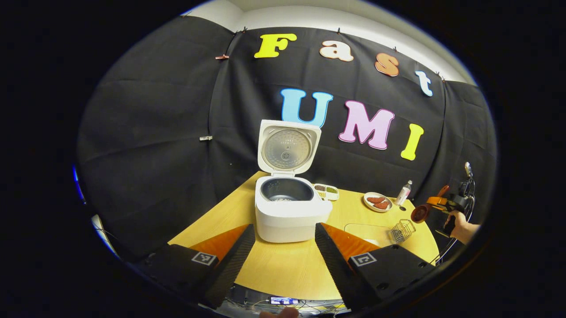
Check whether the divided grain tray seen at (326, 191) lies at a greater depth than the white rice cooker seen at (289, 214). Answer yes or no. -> yes
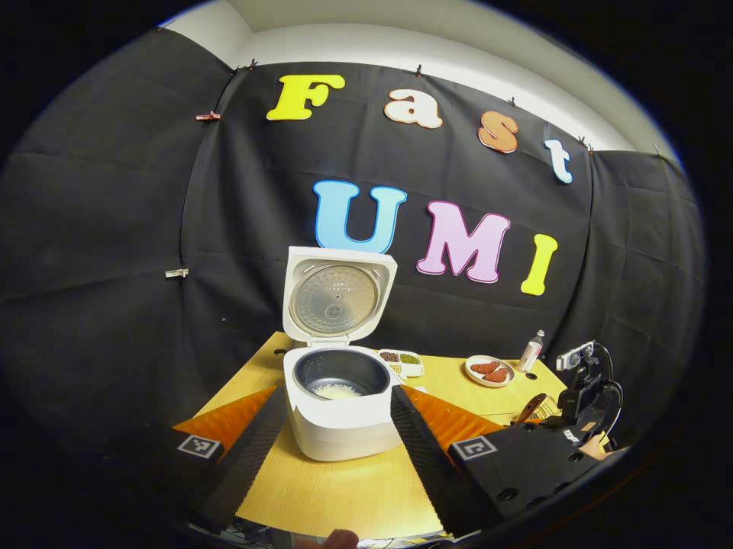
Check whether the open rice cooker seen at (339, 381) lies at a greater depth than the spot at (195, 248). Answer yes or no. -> no
